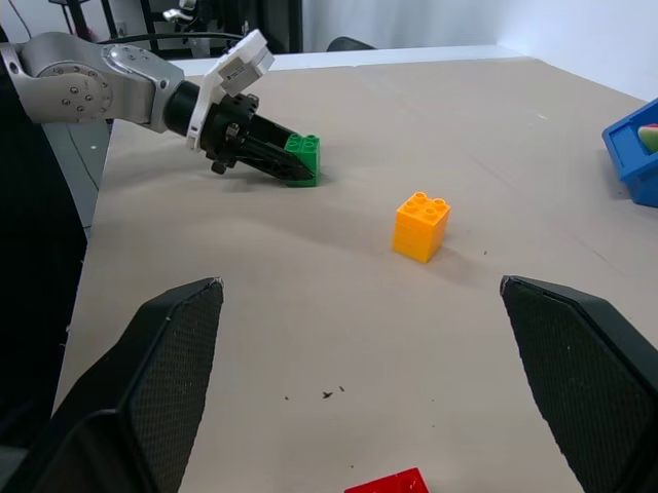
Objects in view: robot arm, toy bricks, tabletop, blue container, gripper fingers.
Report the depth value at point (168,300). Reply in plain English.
Point (168,300) sits about 8.0 cm away.
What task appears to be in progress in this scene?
Robotic manipulation of toy bricks
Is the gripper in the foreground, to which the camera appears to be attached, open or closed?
The foreground gripper is open.
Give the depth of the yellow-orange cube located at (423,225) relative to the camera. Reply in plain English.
30.0 cm or so.
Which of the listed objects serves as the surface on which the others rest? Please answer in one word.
Tabletop
